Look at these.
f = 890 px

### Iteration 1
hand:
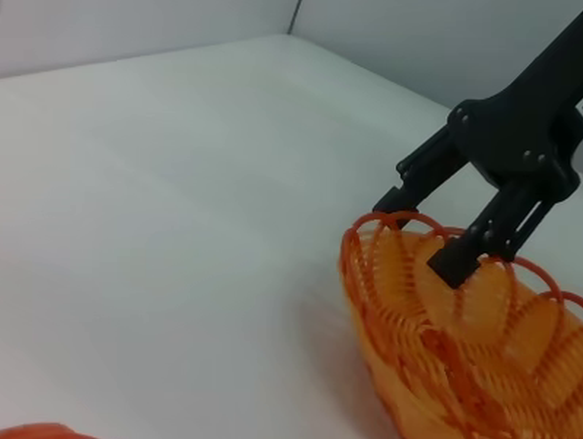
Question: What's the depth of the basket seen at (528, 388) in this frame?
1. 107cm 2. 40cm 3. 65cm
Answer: 2

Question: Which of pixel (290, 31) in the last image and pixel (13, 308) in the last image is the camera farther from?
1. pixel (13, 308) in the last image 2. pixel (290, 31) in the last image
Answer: 2

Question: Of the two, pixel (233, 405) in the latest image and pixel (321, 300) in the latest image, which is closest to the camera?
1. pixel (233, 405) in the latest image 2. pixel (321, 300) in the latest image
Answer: 1


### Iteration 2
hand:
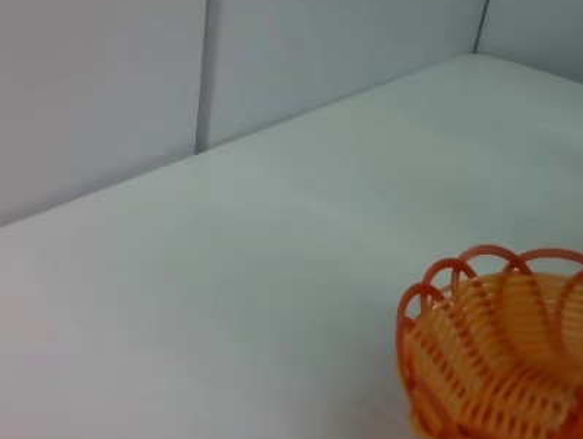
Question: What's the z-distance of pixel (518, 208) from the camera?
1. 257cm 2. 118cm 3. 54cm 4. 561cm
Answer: 3


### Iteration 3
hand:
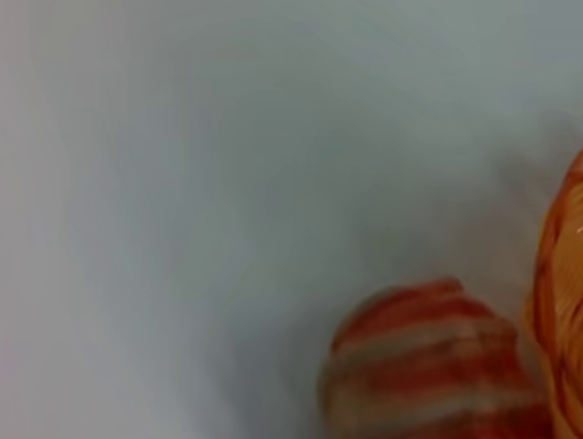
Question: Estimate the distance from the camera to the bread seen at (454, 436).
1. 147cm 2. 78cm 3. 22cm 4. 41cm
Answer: 3


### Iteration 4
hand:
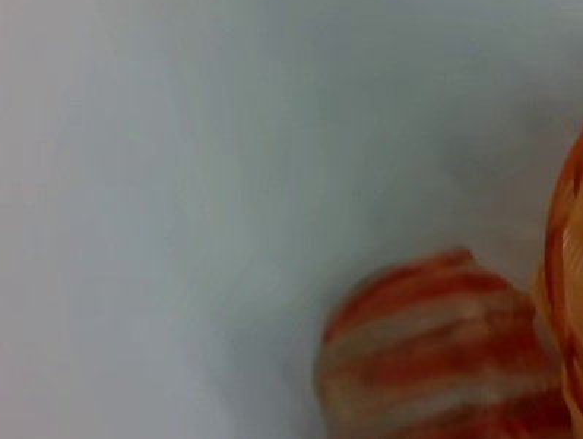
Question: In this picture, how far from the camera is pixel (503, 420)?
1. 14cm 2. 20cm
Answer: 2

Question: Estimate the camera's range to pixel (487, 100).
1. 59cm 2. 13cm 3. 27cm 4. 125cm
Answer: 3

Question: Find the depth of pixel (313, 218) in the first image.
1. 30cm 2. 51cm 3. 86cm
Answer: 2

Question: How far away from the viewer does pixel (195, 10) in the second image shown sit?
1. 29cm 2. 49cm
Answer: 2

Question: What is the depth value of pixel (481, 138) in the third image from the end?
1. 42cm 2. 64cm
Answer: 2

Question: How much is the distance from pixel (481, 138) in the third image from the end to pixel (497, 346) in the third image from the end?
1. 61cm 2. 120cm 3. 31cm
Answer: 3

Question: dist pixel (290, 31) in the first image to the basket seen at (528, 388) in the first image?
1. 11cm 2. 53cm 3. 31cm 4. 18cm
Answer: 2

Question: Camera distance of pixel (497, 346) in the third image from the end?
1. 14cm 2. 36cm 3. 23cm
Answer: 2

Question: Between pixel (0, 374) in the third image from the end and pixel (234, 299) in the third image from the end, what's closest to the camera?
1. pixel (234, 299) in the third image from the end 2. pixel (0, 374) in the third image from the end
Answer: 2

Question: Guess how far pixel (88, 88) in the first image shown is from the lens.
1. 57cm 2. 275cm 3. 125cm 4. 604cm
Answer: 1

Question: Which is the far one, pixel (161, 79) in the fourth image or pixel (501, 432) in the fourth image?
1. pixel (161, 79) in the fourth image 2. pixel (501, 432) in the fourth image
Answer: 1

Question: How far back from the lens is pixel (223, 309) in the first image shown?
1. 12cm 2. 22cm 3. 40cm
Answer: 3

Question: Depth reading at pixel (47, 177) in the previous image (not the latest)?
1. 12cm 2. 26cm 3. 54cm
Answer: 2

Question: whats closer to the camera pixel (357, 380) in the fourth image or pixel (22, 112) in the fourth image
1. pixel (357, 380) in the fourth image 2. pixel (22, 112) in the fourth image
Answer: 1

